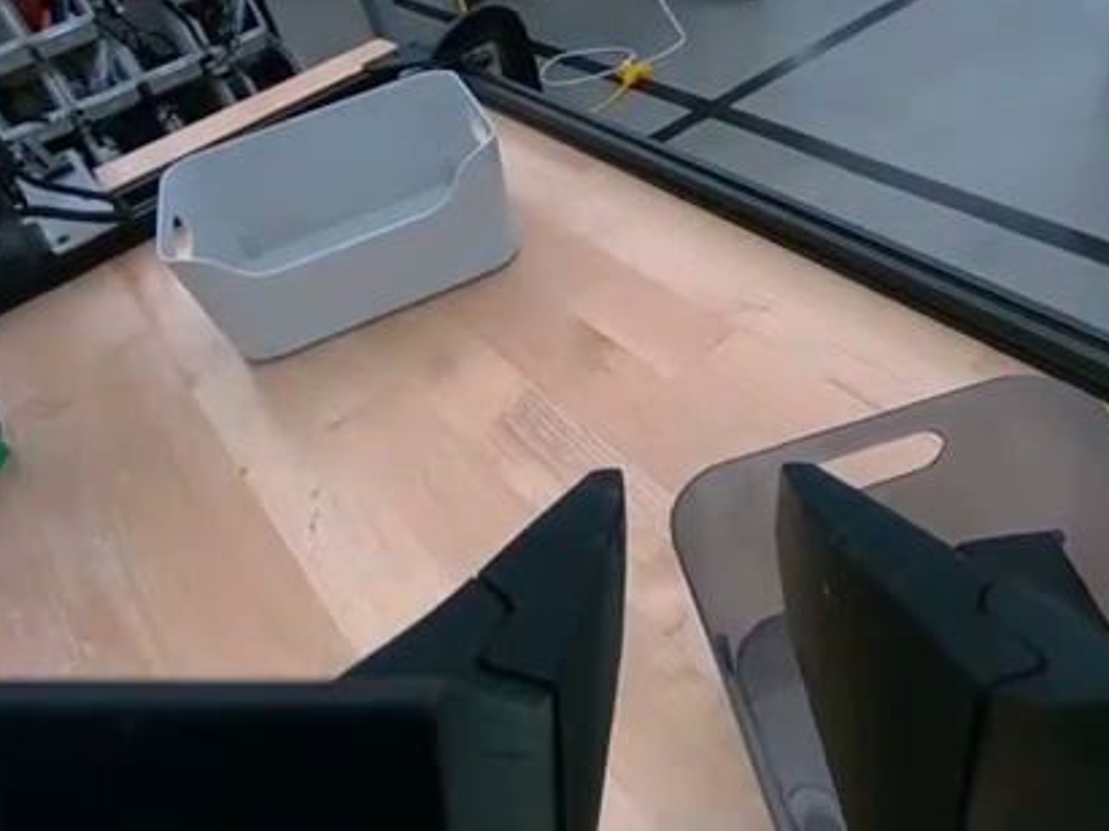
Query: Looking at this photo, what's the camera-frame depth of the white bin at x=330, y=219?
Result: about 60.0 cm
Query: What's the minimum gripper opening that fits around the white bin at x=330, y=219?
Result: about 18.0 cm
